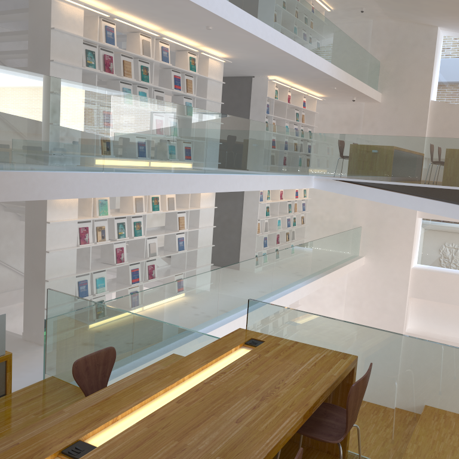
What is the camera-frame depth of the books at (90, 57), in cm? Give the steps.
Edge pixels: (90, 50), (90, 67)
Physical size across the view ~ 20.5 cm
Size in pixels = 67 - 50 = 17 px
Focal length ~ 530 px
Distance = focal length * physical size / size in pixels = 530 * 20.5 / 17 = 639.1 cm
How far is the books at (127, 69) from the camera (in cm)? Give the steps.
Edge pixels: (126, 60), (127, 77)
Physical size across the view ~ 21.5 cm
Size in pixels = sqrt((127 - 126)**2 + (77 - 60)**2) = 17 px
Distance = focal length * physical size / size in pixels = 530 * 21.5 / 17 = 670.3 cm
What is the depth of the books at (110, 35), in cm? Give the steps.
Edge pixels: (109, 26), (110, 44)
Physical size across the view ~ 21.4 cm
Size in pixels = sqrt((110 - 109)**2 + (44 - 26)**2) = 18 px
Distance = focal length * physical size / size in pixels = 530 * 21.4 / 18 = 630.1 cm
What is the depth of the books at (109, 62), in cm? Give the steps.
Edge pixels: (108, 54), (109, 72)
Physical size across the view ~ 22.0 cm
Size in pixels = sqrt((109 - 108)**2 + (72 - 54)**2) = 18 px
Distance = focal length * physical size / size in pixels = 530 * 22.0 / 18 = 647.8 cm
